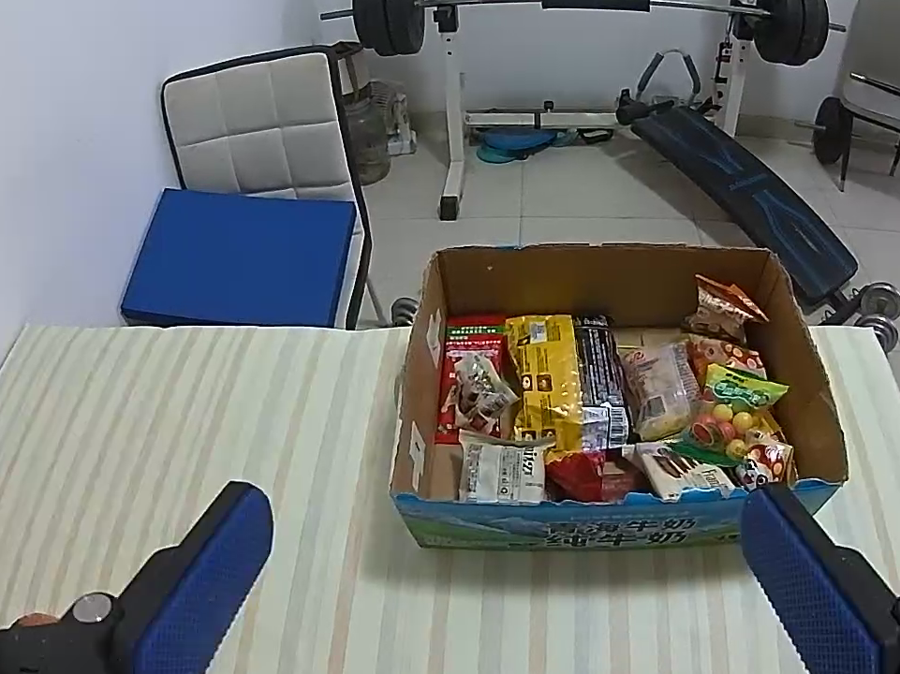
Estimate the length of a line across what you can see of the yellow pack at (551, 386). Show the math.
True size: about 5.3 cm
Edge pixels: (520, 389), (579, 384)
Size in pixels = sqrt((579 - 520)^2 + (389 - 384)^2) = 59 px
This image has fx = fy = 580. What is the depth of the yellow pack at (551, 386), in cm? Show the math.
Distance = focal length * true size / size in pixels = 580 * 5.3 / 59 = 52.1 cm
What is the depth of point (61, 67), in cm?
66.1
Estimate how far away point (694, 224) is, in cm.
181.9
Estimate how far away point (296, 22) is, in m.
1.58
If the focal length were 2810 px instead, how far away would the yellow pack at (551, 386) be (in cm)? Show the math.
Distance = focal length * true size / size in pixels = 2810 * 5.3 / 59 = 252.4 cm
